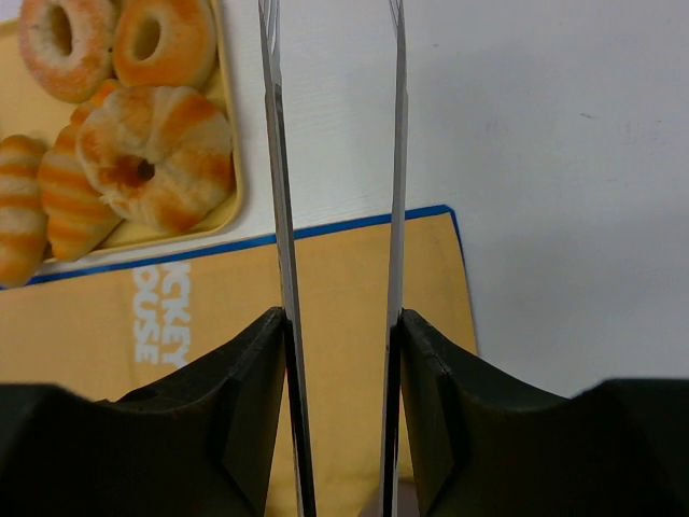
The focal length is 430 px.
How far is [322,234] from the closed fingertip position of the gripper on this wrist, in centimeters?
19.1

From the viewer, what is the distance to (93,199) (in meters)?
0.327

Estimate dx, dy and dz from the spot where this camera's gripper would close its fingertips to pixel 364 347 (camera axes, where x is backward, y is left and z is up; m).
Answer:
(-0.181, -0.018, -0.049)

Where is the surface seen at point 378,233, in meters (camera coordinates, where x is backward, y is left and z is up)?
(-0.327, -0.029, 0.018)

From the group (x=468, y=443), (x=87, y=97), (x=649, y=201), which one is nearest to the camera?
(x=468, y=443)

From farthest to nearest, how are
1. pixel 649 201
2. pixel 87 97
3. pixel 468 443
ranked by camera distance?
1. pixel 87 97
2. pixel 649 201
3. pixel 468 443

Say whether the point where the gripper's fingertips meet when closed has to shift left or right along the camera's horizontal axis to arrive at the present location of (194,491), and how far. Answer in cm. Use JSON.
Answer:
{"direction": "left", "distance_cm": 2.3}

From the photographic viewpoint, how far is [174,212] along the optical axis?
0.320 meters

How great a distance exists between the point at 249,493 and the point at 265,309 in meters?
0.254

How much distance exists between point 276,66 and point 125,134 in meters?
0.128

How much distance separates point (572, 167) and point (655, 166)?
54 mm

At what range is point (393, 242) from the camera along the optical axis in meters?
0.321

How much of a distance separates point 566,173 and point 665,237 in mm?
79

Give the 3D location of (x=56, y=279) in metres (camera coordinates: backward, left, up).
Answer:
(-0.383, 0.259, -0.021)

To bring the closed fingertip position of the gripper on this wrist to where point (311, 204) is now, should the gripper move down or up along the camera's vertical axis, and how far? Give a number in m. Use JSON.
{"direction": "up", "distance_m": 0.063}

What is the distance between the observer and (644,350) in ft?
0.964

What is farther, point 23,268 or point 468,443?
point 23,268

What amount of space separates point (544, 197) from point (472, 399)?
0.279 metres

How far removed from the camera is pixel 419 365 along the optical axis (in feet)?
0.340

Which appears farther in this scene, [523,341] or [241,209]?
[241,209]

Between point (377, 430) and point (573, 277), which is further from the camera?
point (377, 430)

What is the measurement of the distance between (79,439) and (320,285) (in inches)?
11.59

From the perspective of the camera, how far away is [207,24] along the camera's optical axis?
32.5cm

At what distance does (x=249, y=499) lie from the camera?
0.094 m

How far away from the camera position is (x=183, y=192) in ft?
1.035

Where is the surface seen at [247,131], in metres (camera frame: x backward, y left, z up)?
(-0.347, 0.077, 0.102)

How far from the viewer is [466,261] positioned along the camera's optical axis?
31.6 cm
